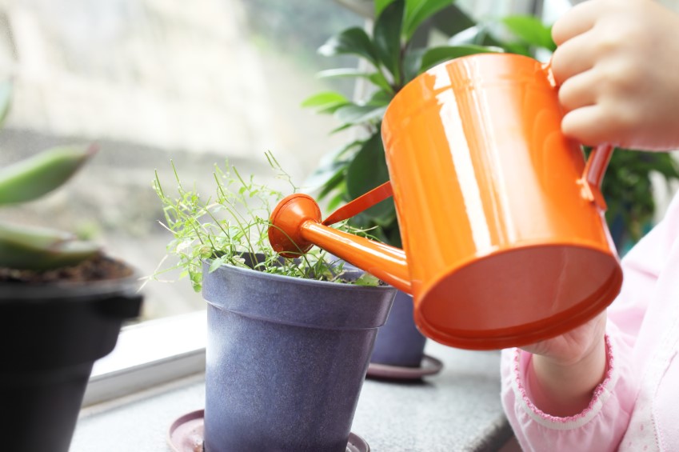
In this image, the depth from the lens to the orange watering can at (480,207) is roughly 45 centimetres.
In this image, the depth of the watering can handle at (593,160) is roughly 46 centimetres.
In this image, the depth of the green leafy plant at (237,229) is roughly 61 centimetres.
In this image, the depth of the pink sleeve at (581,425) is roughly 65 centimetres.
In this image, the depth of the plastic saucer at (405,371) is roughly 87 centimetres.
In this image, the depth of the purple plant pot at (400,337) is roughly 89 centimetres.
